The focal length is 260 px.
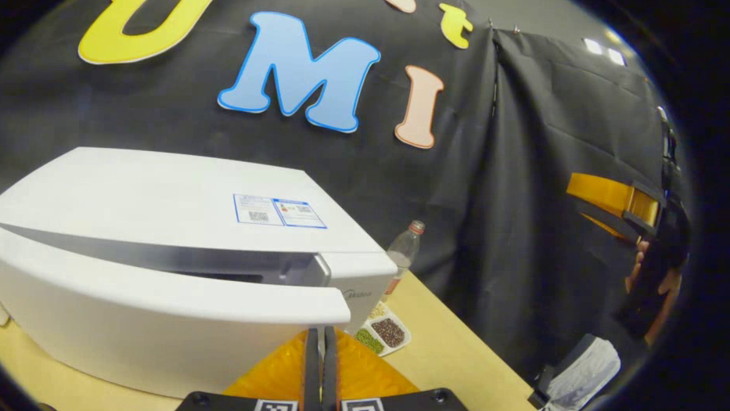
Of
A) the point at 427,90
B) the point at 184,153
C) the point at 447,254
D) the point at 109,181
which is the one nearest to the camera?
the point at 109,181

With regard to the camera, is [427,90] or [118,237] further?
[427,90]

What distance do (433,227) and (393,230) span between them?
180mm

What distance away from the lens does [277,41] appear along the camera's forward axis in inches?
16.93

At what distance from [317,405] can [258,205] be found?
0.227 m

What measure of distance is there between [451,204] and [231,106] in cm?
81.6

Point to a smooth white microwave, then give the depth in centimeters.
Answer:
(152, 195), 17.9 centimeters

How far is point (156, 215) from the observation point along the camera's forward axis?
15.6 centimetres

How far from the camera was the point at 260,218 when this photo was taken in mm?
220

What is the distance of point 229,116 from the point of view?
0.455 meters

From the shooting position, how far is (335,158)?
64.4 cm

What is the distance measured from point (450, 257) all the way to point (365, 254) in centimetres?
87.7

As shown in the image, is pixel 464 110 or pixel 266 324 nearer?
pixel 266 324

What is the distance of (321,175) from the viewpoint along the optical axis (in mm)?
642

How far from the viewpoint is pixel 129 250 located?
117 mm

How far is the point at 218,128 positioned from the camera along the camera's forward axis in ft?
1.478

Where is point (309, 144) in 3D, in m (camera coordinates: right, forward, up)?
(-0.133, 0.592, 0.173)

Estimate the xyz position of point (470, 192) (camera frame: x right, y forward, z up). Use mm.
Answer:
(434, 959, 65)
